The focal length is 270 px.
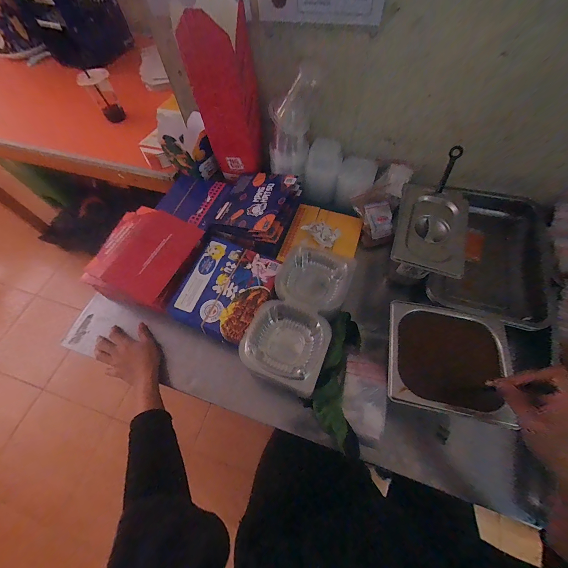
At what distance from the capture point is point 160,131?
2.251ft

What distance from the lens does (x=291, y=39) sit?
0.48m

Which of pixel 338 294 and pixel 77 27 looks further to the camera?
pixel 77 27

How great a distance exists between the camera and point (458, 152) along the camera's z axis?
47.8 centimetres

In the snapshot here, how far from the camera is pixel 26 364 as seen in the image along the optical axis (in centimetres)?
131.6

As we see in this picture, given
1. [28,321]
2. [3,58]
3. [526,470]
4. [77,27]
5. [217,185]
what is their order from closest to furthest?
[526,470]
[217,185]
[77,27]
[3,58]
[28,321]

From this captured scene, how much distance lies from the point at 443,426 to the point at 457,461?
0.179 feet

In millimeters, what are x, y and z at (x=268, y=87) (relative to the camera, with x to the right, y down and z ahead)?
(-31, -405, 547)

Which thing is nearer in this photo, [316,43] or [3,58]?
[316,43]

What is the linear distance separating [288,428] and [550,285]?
1.836 feet

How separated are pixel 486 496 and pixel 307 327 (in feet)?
1.23

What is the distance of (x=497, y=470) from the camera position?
42.2cm

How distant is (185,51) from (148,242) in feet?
1.11

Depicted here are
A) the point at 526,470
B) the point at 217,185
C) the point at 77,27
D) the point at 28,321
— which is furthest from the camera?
the point at 28,321

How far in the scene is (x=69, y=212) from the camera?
151.2cm

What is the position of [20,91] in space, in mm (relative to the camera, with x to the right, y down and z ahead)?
(-1126, -821, 1132)

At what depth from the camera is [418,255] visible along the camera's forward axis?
0.45m

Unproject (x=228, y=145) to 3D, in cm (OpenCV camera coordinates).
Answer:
(-12.7, -31.8, 61.1)

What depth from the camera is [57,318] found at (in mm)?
1411

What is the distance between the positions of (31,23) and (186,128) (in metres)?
0.96

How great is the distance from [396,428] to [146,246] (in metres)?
0.56

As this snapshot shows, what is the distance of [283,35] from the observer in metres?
0.48

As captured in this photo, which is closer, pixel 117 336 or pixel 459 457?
pixel 459 457
